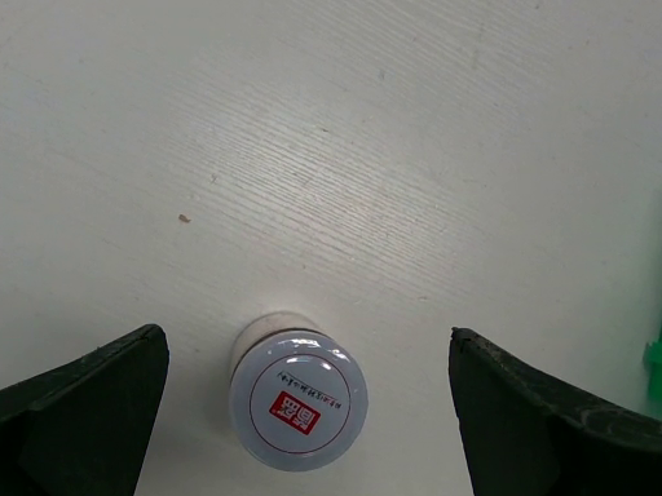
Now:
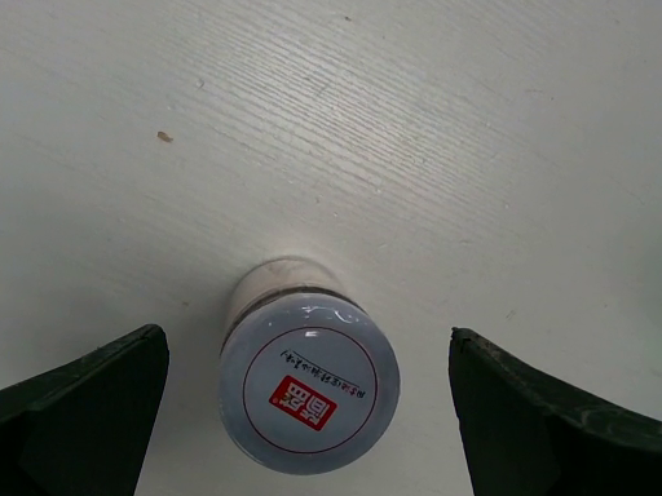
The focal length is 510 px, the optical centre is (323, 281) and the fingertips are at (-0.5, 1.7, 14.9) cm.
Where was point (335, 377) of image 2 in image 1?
[318, 392]
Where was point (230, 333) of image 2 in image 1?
[237, 366]
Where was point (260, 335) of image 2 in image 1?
[262, 360]
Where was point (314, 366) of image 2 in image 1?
[303, 383]
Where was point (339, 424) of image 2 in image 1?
[322, 429]
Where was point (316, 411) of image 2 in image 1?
[304, 419]
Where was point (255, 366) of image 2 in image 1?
[258, 384]
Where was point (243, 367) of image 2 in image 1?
[250, 385]
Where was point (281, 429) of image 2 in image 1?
[278, 433]
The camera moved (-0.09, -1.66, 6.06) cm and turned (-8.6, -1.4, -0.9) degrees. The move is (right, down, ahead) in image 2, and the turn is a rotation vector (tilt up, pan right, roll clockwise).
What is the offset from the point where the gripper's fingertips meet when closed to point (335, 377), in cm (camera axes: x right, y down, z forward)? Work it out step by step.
Same point in image 1: (318, 392)
Lens distortion: small
With the camera's turn undone = (318, 392) rotated by (8.6, 1.4, 0.9) degrees = (329, 314)
Disparity in y = 314 − 377 = -63 px
Pixels from centre = 314 − 281 = 33 px
Depth = (focal length × move down − pixels from centre × move ahead) / disparity = (510 × (-1.66) − 33 × 6.06) / (-63) = (-846.6 − 199.98) / (-63) = -1046.58 / (-63) = 16.6 cm
Right of the camera = (x − centre x) × depth / focal length = (335 − 323) × 16.6 / 510 = 0.4 cm
Down from the camera = (y − centre y) × depth / focal length = (377 − 281) × 16.6 / 510 = 3.1 cm
From the fingertips = (right, down, depth) − fingertips = (0.4, 3.1, 16.6) − (-0.5, 1.7, 14.9) = (0.9, 1.4, 1.7) cm
Between the fingers? no
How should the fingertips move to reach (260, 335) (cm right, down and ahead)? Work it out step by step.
Same point in image 1: (262, 360)
Lens distortion: small
With the camera's turn undone = (262, 360) rotated by (8.6, 1.4, 0.9) degrees = (275, 282)
Disparity in y = 282 − 335 = -53 px
Pixels from centre = 282 − 281 = 1 px
Depth = (focal length × move down − pixels from centre × move ahead) / disparity = (510 × (-1.66) − 1 × 6.06) / (-53) = (-846.6 − 6.06) / (-53) = -852.66 / (-53) = 16.1 cm
Right of the camera = (x − centre x) × depth / focal length = (260 − 323) × 16.1 / 510 = -2.0 cm
Down from the camera = (y − centre y) × depth / focal length = (335 − 281) × 16.1 / 510 = 1.7 cm
From the fingertips = (right, down, depth) − fingertips = (-2.0, 1.7, 16.1) − (-0.5, 1.7, 14.9) = (-1.5, 0.0, 1.2) cm
Between the fingers? maybe
